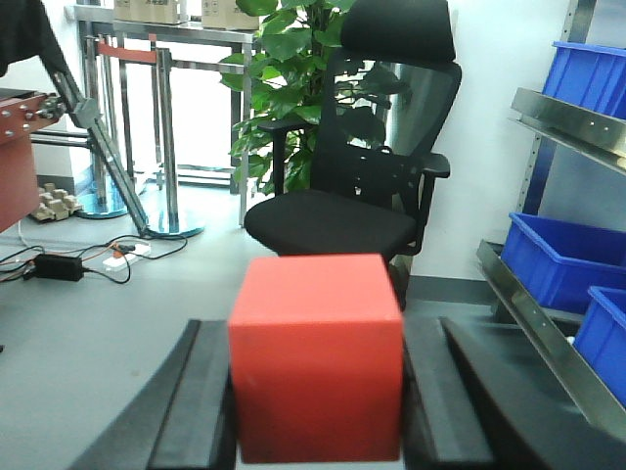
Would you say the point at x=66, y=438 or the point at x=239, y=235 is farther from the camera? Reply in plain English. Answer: That's the point at x=239, y=235.
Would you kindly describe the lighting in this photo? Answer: The room is brightly lit, with strong light coming in from the back left.
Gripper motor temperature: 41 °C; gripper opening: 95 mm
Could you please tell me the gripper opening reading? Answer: 95 mm
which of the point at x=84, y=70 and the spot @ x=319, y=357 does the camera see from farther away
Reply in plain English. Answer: The point at x=84, y=70, it's more distant.
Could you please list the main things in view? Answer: Red block, dark gripper fingers, office chair, leafy plant, blue bins, metal shelves, posts, cables, cardboard boxes
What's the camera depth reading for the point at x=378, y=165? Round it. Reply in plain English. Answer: Roughly 1.8 m from the viewpoint.
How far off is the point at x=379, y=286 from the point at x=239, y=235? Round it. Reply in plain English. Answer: That's roughly 2.4 m.
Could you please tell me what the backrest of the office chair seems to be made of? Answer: It seems to be made of black mesh.
